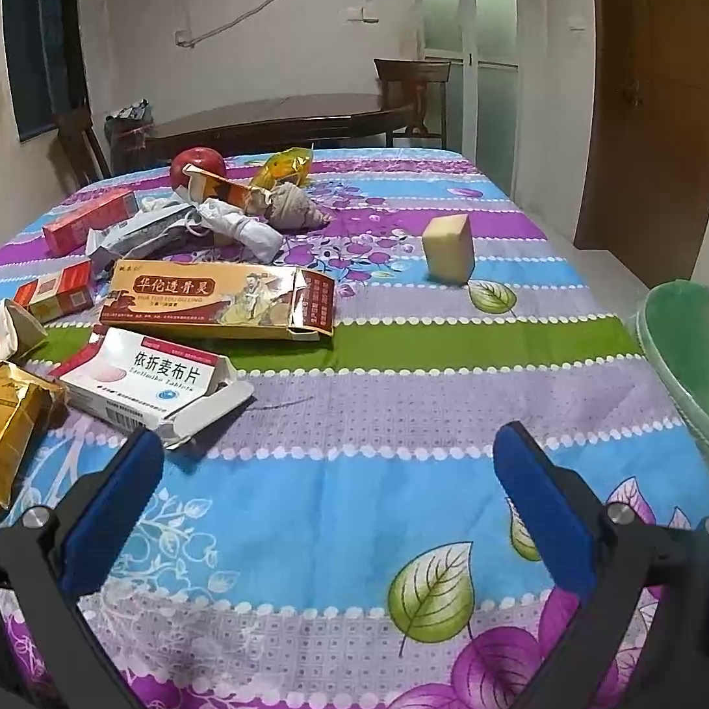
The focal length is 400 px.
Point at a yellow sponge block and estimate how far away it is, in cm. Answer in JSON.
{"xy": [448, 242], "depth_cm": 28.3}
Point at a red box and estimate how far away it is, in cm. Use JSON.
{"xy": [68, 232], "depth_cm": 41.0}
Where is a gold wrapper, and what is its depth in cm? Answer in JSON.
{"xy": [10, 406], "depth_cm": 17.1}
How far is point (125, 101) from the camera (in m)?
1.974
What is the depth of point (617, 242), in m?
1.683
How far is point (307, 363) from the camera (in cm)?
23.9
